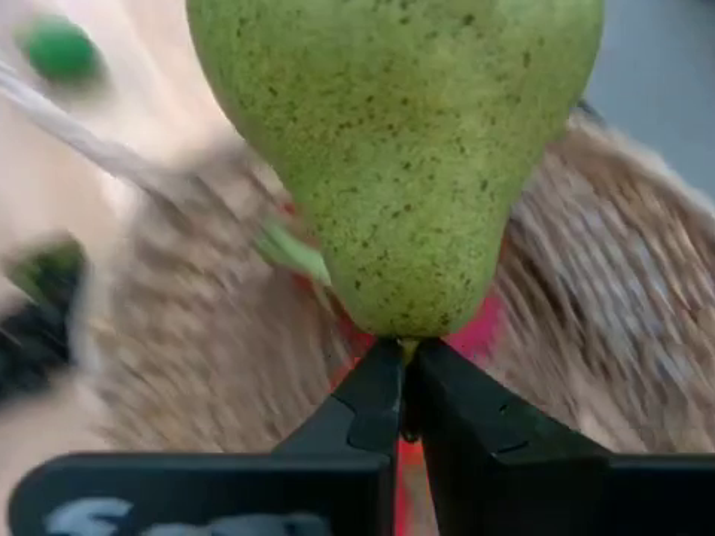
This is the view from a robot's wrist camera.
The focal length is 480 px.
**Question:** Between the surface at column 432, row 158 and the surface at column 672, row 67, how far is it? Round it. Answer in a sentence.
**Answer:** They're about 221 centimetres apart.

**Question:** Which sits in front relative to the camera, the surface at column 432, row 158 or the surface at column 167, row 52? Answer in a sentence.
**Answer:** The surface at column 432, row 158 is in front.

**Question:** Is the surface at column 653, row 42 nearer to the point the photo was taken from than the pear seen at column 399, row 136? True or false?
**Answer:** False.

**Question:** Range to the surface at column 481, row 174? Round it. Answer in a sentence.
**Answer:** Its depth is about 8 centimetres.

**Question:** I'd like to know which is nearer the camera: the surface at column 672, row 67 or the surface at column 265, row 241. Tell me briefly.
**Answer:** The surface at column 265, row 241, I think.

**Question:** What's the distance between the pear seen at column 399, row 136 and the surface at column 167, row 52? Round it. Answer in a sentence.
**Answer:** My estimate is 50 centimetres.

